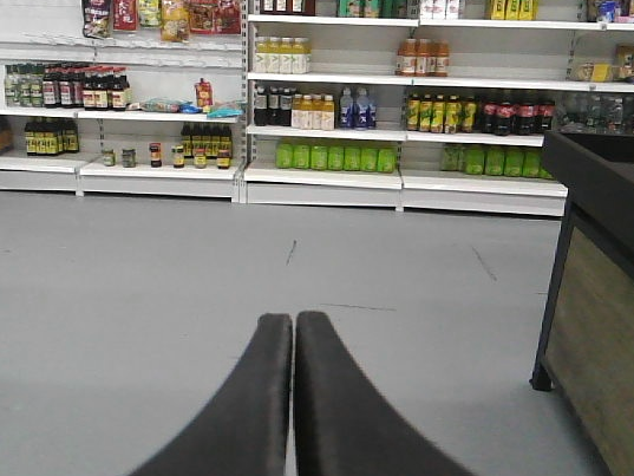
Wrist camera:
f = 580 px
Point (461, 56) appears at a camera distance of 324.3 cm.
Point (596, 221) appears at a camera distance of 130.5 cm.
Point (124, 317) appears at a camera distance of 199.5 cm.
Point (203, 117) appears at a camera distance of 310.2 cm.
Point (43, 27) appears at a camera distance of 327.8 cm.
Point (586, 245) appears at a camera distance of 136.4 cm.
